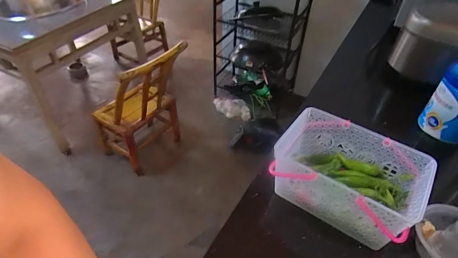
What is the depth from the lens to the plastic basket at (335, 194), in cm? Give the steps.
Edges: (273, 147), (424, 212)
Actual size across the view ~ 33.8 cm
Size in pixels = sqrt((424 - 273)**2 + (212 - 147)**2) = 164 px
Focal length ~ 300 px
Depth = focal length * actual size / size in pixels = 300 * 33.8 / 164 = 61.8 cm
